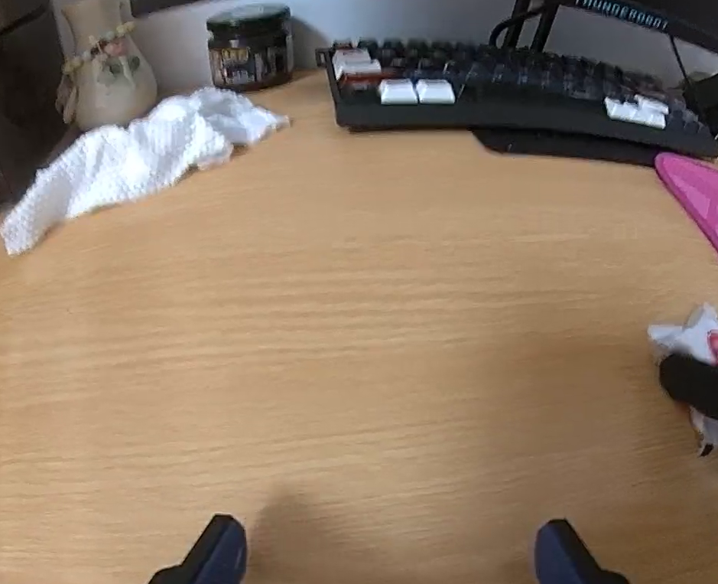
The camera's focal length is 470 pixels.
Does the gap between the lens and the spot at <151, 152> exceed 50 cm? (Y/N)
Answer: N
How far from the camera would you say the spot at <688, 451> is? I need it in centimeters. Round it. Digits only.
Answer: 13
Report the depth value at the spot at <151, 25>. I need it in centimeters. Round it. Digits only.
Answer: 32
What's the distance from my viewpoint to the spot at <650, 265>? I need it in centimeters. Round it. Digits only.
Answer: 20
